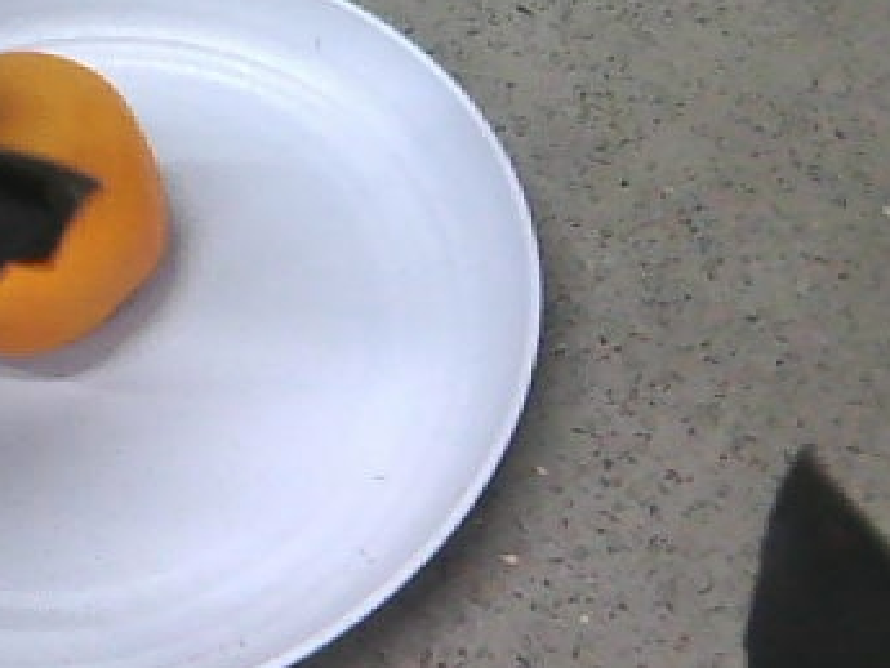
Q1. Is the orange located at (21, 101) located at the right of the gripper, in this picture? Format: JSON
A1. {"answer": false}

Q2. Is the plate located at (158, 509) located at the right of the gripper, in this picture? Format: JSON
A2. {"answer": false}

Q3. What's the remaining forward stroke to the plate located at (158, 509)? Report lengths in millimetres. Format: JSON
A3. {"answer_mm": 159}

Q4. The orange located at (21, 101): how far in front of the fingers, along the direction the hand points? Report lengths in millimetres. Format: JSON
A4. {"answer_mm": 187}

